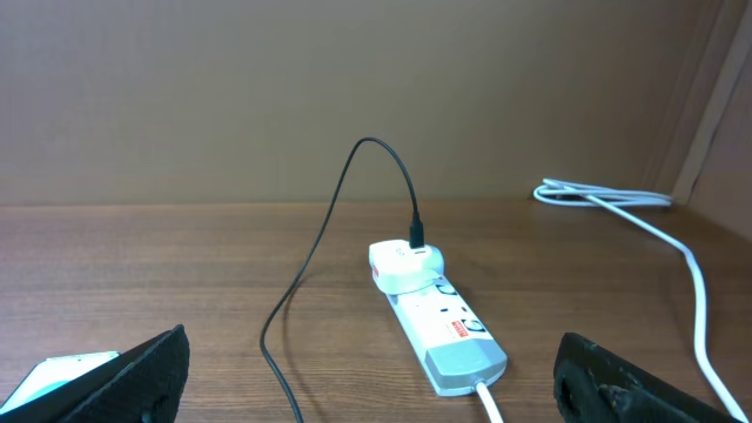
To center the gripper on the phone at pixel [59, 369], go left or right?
Left.

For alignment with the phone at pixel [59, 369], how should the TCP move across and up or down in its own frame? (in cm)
25.9 centimetres left, then 17.7 centimetres down.

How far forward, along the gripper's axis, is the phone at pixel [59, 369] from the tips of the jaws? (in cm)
About 15.5 centimetres.

